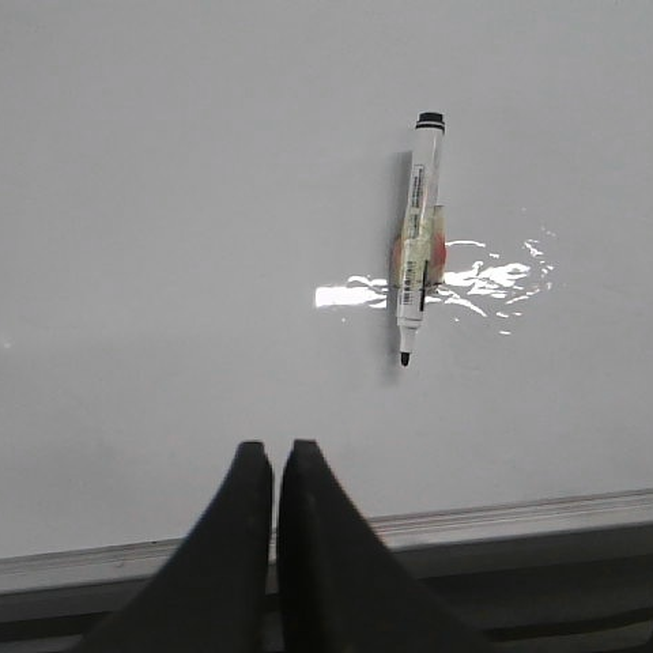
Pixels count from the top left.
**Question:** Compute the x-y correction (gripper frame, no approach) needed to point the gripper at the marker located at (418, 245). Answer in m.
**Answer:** 0.079 metres right and 0.027 metres down

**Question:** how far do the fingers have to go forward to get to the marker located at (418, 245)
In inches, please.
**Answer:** approximately 9.7 inches

